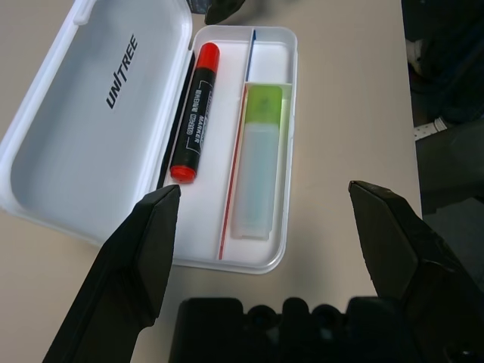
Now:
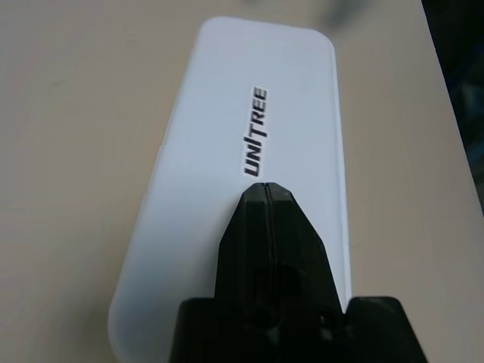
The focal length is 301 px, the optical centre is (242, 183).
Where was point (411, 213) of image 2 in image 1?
[352, 160]
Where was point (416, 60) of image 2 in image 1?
[377, 31]
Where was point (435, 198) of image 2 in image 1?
[374, 147]
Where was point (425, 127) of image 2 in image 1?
[375, 91]
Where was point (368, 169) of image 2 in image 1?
[321, 129]
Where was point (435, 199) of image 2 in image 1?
[373, 148]
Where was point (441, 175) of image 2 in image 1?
[381, 129]
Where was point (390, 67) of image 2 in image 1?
[352, 41]
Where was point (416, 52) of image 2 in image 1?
[378, 23]
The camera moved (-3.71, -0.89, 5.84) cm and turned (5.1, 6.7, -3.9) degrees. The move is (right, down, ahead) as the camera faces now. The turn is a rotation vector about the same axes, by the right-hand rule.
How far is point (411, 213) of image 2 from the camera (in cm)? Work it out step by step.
Match in image 1: (352, 160)
Lens distortion: small
Without the rotation = (352, 160) rotated by (-5.1, -6.7, 3.9) degrees = (314, 193)
Parallax in x = 314 - 411 = -97 px
Pixels from centre = 314 - 242 = 72 px
Depth = (focal length · move right - pixels from centre · move ahead) / parallax = (301 · (-3.71) - 72 · 5.84) / (-97) = (-1116.71 - 420.48) / (-97) = -1537.19 / (-97) = 15.8 cm
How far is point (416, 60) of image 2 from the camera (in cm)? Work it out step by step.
Match in image 1: (377, 31)
Lens distortion: small
Without the rotation = (377, 31) rotated by (-5.1, -6.7, 3.9) degrees = (341, 77)
Parallax in x = 341 - 416 = -75 px
Pixels from centre = 341 - 242 = 99 px
Depth = (focal length · move right - pixels from centre · move ahead) / parallax = (301 · (-3.71) - 99 · 5.84) / (-75) = (-1116.71 - 578.16) / (-75) = -1694.87 / (-75) = 22.6 cm
